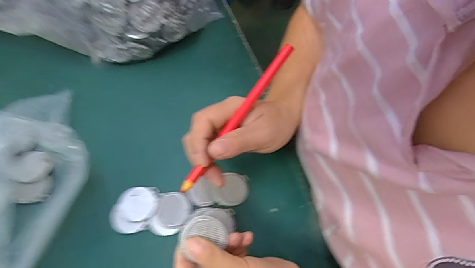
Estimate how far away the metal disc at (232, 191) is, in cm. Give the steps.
Edges: (211, 189), (249, 189)
Real size across the line of sight ≈ 4.7 cm
Size in the image = 249 - 211 = 38 px
Focal length ≈ 280 px
Depth = focal length * real size / size in the image = 280 * 4.7 / 38 = 34.6 cm
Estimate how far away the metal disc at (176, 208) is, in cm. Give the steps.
Edges: (173, 191), (173, 228)
Real size across the line of sight ≈ 4.3 cm
Size in the image = 228 - 191 = 37 px
Depth = focal length * real size / size in the image = 280 * 4.3 / 37 = 32.5 cm
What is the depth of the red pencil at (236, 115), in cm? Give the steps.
Edges: (292, 45), (182, 192)
Real size across the line of sight ≈ 16.3 cm
Size in the image = sqrt((292 - 182)^2 + (192 - 45)^2) = 184 px
Depth = focal length * real size / size in the image = 280 * 16.3 / 184 = 24.8 cm
